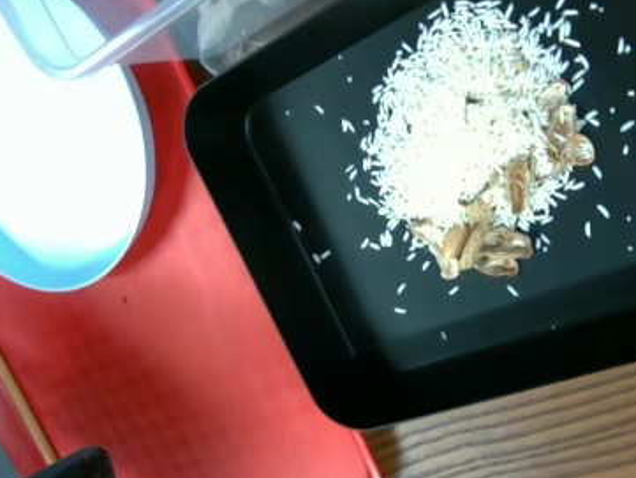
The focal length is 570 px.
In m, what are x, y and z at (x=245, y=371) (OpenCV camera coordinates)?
(-0.044, 0.083, 0.361)

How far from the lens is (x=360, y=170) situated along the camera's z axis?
0.962 ft

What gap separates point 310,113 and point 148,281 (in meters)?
0.156

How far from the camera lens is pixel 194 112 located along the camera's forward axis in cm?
28.3

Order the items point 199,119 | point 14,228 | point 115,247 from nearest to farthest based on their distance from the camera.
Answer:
point 199,119 < point 115,247 < point 14,228

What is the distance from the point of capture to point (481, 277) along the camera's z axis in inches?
11.03

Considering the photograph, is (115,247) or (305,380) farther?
(115,247)

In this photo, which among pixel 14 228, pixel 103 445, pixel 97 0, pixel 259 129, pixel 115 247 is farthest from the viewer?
pixel 103 445

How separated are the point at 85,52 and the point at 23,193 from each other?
7.49 inches

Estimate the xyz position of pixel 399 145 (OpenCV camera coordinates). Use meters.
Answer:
(0.040, -0.046, 0.279)

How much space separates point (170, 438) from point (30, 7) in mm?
284

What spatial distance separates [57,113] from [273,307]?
18.3 centimetres

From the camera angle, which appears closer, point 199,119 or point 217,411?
point 199,119

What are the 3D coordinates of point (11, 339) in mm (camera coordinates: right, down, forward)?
(-223, 74, 445)

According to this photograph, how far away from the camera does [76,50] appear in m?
0.233

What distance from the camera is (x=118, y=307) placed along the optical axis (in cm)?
39.0

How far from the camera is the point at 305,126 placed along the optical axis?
30.0 cm

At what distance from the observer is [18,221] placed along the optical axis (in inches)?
15.80

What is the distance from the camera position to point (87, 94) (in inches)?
13.68

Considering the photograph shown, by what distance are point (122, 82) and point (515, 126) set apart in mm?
208

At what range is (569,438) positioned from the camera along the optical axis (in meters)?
0.285

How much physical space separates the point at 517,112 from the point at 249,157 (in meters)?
0.141
